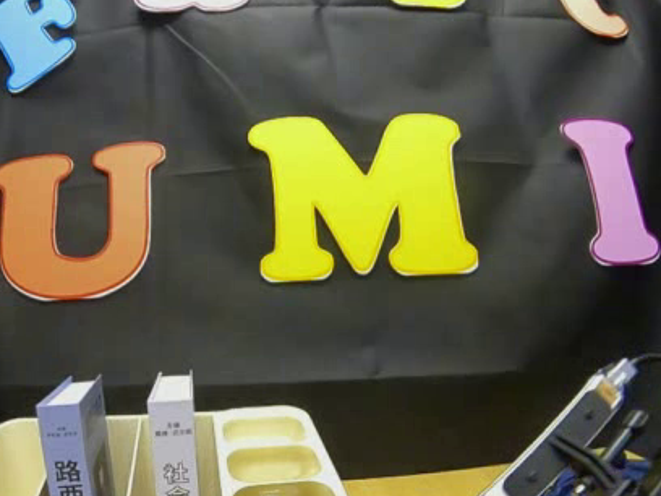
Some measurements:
<question>Could you work out the distance between the surface at <63, 359> and the surface at <619, 357> (cm)?</question>
<answer>95.1</answer>
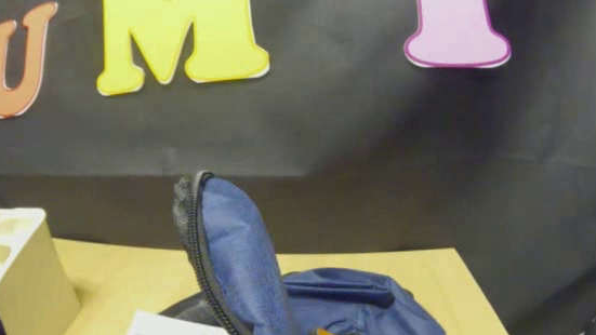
<question>Could you work out the distance between the schoolbag at <398, 324> and the surface at <151, 216> (cm)?</question>
<answer>49.9</answer>
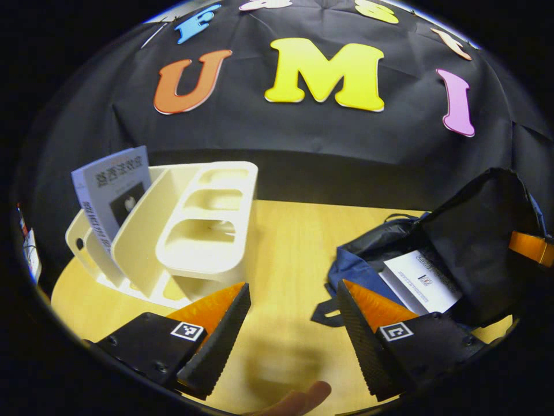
<question>Could you work out the distance between the surface at <288, 78> and the bookshelf at <186, 231> (cm)?</question>
<answer>51.2</answer>
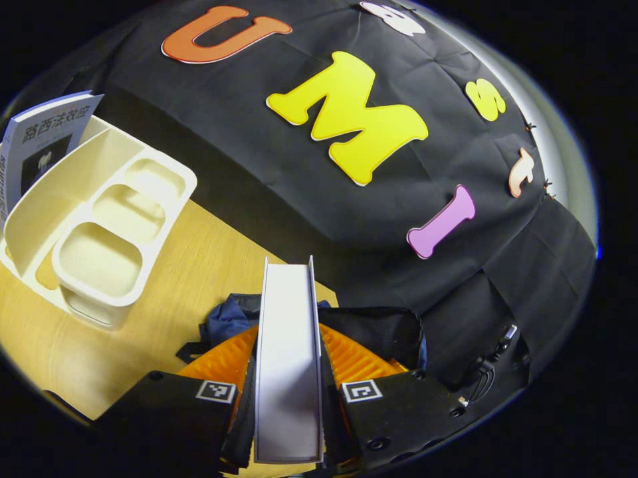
<question>Could you work out the distance between the dark blue fabric schoolbag at <234, 315> and the white-edged book at <288, 358> (cm)?</question>
<answer>28.5</answer>
